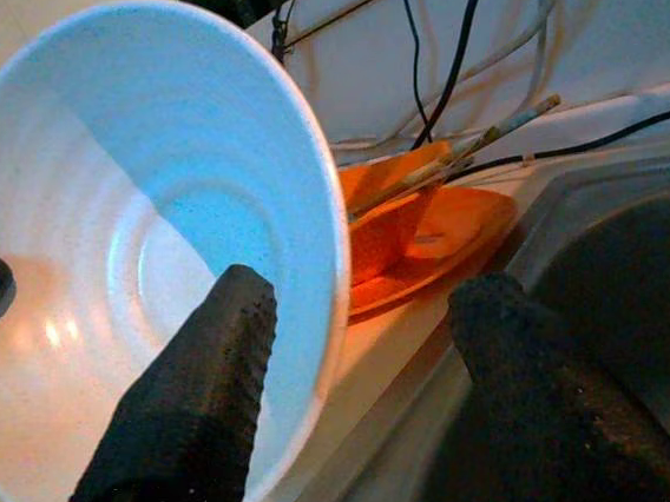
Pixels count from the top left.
[request] How much distance separates the camera from the point at (x=112, y=358) (cm)?
[reply] 19.2 centimetres
[request] what is distance between the point at (x=162, y=185) and the point at (x=533, y=151)
Answer in cm.
[reply] 36.8 centimetres
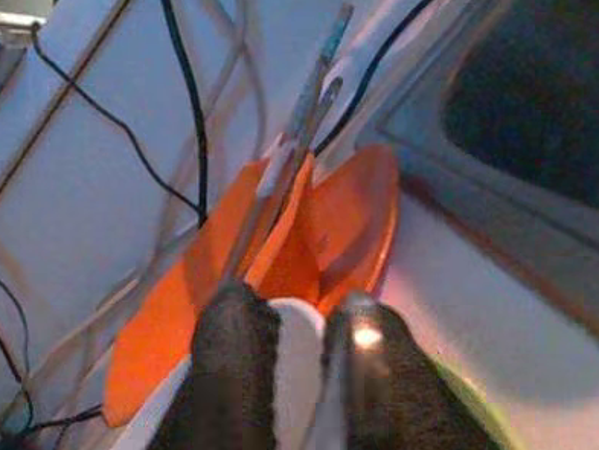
[request] How much distance separates the camera from the point at (x=560, y=343) (cm)?
[reply] 19.2 centimetres
[request] what is distance between the point at (x=560, y=343) and the point at (x=506, y=328)
Answer in cm.
[reply] 2.6 centimetres
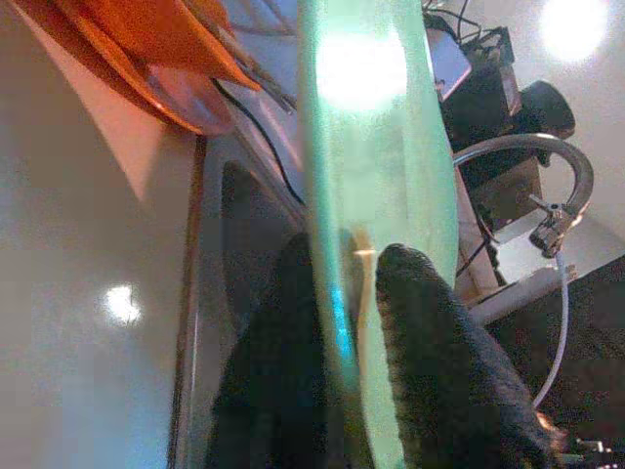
[request] How much distance separates the camera from the point at (x=516, y=282) (cm)?
[reply] 70.6 centimetres
[request] what is distance between the point at (x=69, y=402) and the point at (x=182, y=418)
Answer in cm.
[reply] 4.1 centimetres
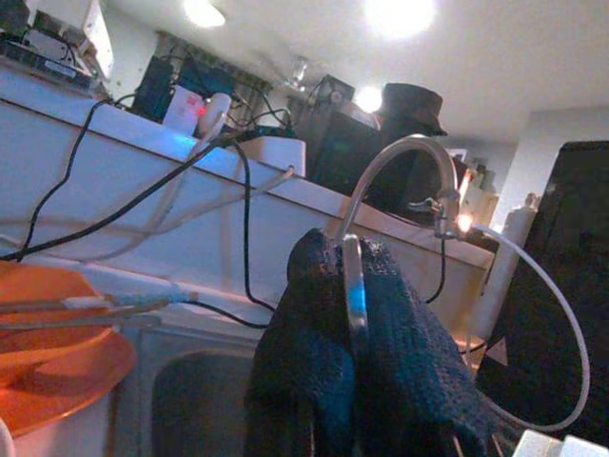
[request] How much distance separates the camera from the point at (x=331, y=318) (cm)?
[reply] 6.4 centimetres
[request] what is distance between the point at (x=96, y=269) and the point at (x=482, y=303)
Answer in cm.
[reply] 61.5 centimetres
